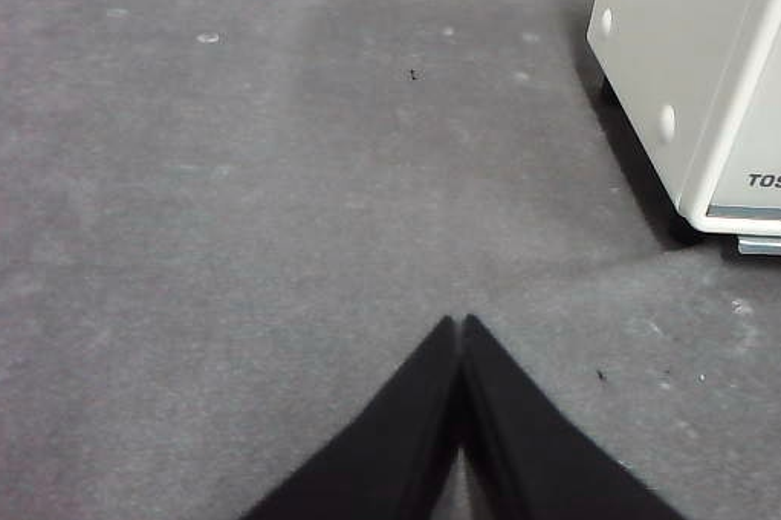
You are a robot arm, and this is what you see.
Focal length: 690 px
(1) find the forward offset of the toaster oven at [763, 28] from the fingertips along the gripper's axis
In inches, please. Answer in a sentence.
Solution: Along the tool axis, the toaster oven at [763, 28] sits beyond the tool tip by 6.0 inches.
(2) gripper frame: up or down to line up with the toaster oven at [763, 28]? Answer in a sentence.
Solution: In the tool frame, the vertical direction toward the toaster oven at [763, 28] is up.
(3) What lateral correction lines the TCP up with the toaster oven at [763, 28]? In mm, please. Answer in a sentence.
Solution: Taken left-right from the claw, the toaster oven at [763, 28] is located 110 millimetres right.
